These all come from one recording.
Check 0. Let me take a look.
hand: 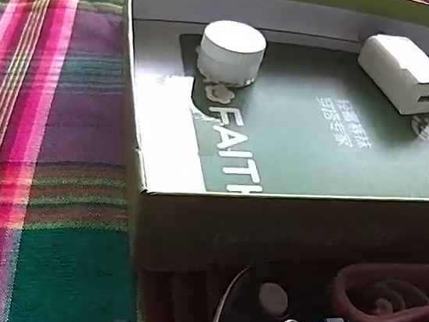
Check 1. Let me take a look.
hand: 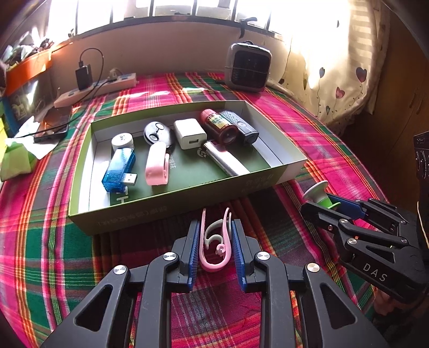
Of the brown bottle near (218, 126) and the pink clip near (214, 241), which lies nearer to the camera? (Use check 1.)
the pink clip
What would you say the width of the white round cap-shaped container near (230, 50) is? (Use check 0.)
about 2.6 cm
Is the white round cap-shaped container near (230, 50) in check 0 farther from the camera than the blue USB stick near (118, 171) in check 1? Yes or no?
yes
